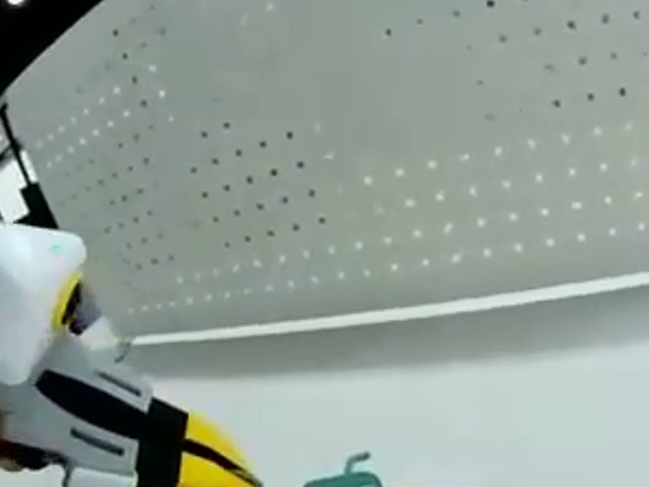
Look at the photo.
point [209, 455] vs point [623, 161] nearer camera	point [209, 455]
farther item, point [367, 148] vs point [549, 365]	point [367, 148]
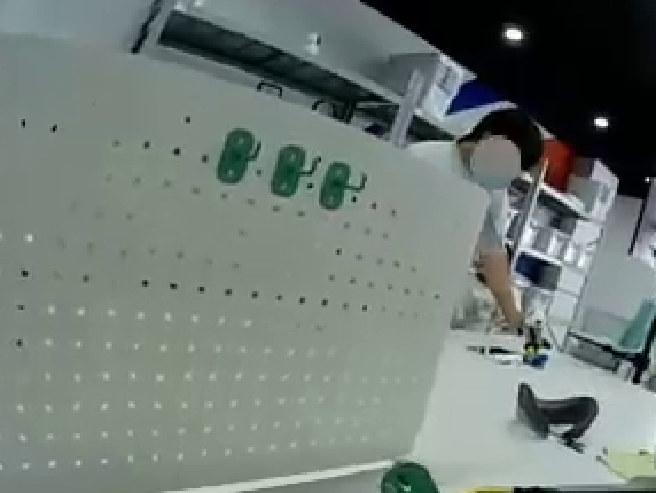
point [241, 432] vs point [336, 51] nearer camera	point [241, 432]
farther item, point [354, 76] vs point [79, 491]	point [354, 76]
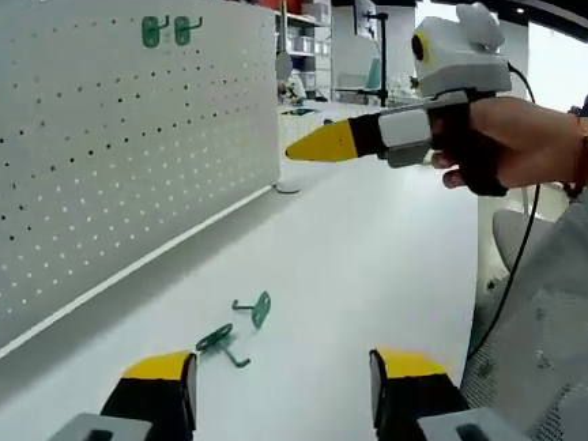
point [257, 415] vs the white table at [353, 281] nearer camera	point [257, 415]
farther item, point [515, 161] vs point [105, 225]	point [105, 225]
